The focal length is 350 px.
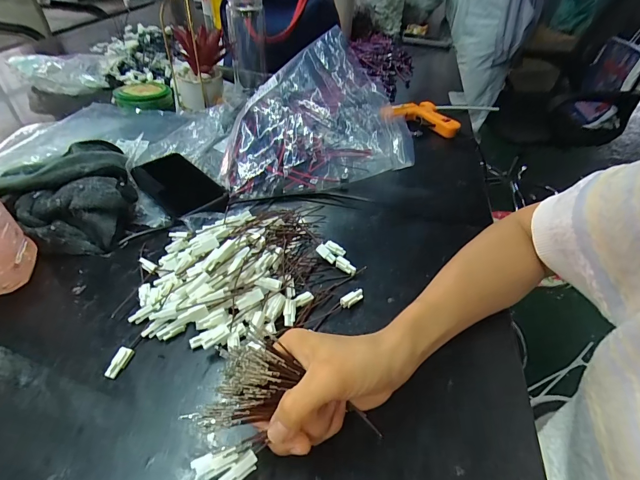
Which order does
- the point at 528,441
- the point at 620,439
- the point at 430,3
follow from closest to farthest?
the point at 620,439 < the point at 528,441 < the point at 430,3

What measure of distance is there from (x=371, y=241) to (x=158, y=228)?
26.3 cm

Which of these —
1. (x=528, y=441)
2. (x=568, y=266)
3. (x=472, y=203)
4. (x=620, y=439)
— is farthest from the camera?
(x=472, y=203)

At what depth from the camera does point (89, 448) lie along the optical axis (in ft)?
0.829

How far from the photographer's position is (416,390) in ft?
0.948

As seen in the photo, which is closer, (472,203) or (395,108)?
(472,203)

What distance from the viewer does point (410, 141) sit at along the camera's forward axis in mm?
512

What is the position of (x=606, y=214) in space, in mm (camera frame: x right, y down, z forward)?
(216, -19, 263)

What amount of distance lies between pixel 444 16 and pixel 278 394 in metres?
1.540

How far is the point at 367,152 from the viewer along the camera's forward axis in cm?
56.6

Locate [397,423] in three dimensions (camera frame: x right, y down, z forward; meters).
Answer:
(0.060, 0.142, 0.270)

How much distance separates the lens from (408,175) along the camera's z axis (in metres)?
0.533

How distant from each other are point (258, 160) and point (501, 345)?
363mm

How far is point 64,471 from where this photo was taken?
24.3 cm

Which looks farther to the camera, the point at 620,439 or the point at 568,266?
the point at 568,266

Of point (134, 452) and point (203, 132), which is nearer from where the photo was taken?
point (134, 452)

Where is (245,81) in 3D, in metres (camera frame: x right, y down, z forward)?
(-0.153, -0.326, 0.716)

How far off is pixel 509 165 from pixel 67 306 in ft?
6.272

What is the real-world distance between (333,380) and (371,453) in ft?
0.271

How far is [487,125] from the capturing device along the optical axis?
1.472m

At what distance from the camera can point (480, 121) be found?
4.636ft

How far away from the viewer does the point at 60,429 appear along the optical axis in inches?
10.27

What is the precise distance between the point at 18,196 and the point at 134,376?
271 millimetres
